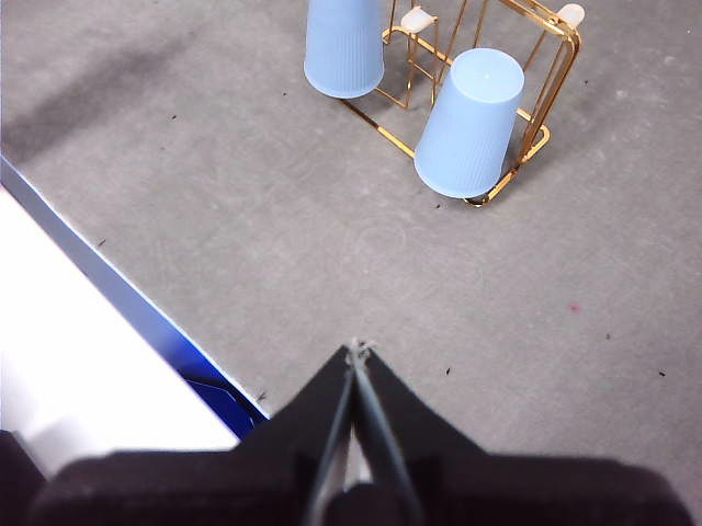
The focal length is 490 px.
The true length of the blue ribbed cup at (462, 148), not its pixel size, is 12.4 cm.
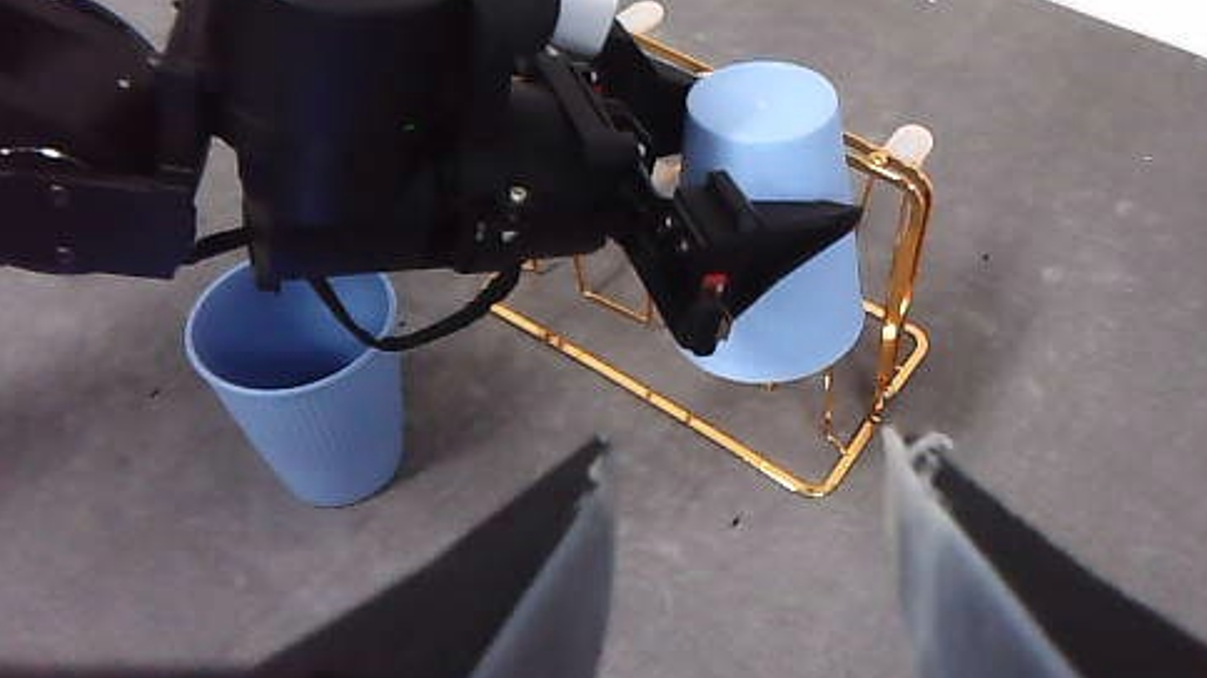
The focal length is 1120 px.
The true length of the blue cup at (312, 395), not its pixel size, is 12.0 cm.
